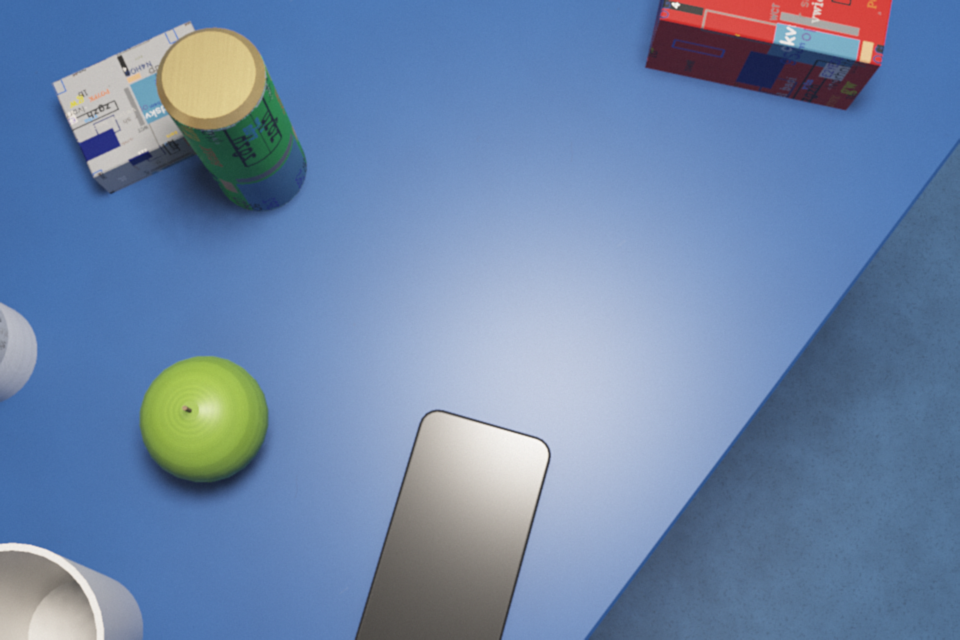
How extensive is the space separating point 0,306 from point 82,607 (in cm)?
17.0

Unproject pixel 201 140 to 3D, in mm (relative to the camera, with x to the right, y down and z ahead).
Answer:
(-137, -88, 557)

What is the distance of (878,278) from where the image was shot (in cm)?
141.4

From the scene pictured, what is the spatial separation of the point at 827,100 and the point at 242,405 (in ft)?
1.254

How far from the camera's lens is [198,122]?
1.767 feet

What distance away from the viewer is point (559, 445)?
25.03 inches

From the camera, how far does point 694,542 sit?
4.416 ft

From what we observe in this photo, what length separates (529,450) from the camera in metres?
0.627

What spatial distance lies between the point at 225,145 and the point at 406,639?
276 mm

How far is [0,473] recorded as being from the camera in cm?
63.5

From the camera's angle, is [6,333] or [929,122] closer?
[6,333]

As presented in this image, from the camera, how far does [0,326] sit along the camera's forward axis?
60.3 cm

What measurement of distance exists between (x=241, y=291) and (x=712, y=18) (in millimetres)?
308

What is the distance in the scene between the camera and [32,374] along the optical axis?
648mm

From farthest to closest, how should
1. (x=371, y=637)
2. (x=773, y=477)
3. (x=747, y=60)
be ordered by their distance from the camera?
(x=773, y=477) > (x=747, y=60) > (x=371, y=637)

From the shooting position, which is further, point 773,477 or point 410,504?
point 773,477

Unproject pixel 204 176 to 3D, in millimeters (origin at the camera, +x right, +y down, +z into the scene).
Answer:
(-164, -85, 673)
